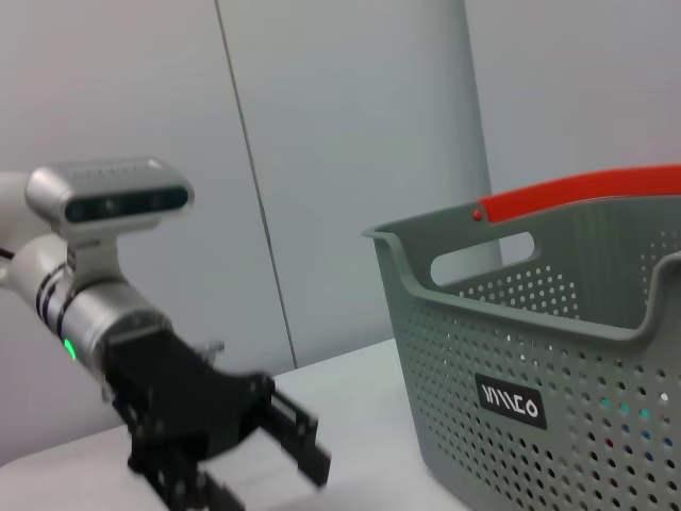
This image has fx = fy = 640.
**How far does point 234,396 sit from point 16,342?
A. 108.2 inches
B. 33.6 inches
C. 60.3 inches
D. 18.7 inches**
D

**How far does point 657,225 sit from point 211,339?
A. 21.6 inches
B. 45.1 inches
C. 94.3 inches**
A

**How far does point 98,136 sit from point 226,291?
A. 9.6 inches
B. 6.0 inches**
A

